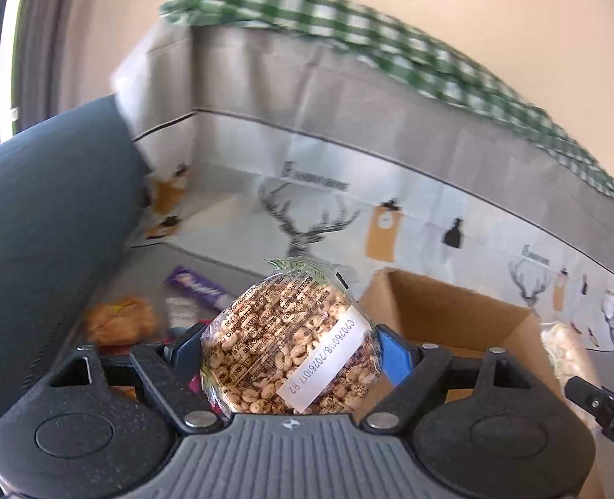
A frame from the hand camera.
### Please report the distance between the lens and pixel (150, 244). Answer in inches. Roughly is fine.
roughly 16 inches

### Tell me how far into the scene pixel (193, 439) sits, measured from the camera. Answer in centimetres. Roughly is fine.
roughly 5 centimetres

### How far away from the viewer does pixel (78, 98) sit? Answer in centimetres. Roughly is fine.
roughly 60 centimetres

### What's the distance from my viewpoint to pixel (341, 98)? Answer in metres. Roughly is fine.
roughly 0.50 metres

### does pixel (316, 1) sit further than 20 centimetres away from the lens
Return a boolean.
true

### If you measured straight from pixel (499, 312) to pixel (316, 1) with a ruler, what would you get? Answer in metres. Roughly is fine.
roughly 0.59 metres

